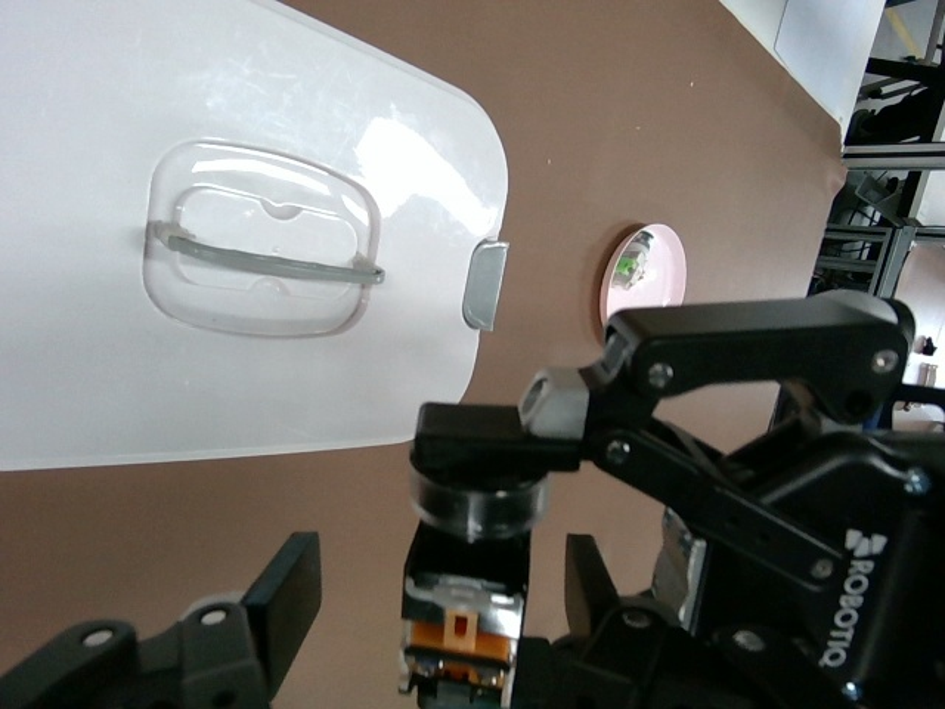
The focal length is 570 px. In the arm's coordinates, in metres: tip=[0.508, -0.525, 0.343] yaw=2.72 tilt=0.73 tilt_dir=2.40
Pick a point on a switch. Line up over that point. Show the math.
Switch: pixel (465, 615)
Where the gripper would land: (441, 577)
Gap right in the image ≈ -0.004 m
Gap up in the image ≈ -0.002 m
Image right, in the arm's axes = (cos(yaw), sin(yaw)) = (cos(2.72), sin(2.72)) = (-0.912, 0.409)
Image up, in the arm's axes = (-sin(yaw), cos(yaw)) = (-0.409, -0.912)
Move = gap right × image right + gap up × image up = -0.004 × (-0.912, 0.409) + (-0.002) × (-0.409, -0.912) = (0.004, 0.000) m
Goal = tip + move = (0.508, -0.525) + (0.004, 0.000) = (0.512, -0.525) m
Distance to move = √(0.004² + 0.000²) = 0.004 m
Lined up before the move (within 0.02 m)? 0.004 < 0.02, so yes
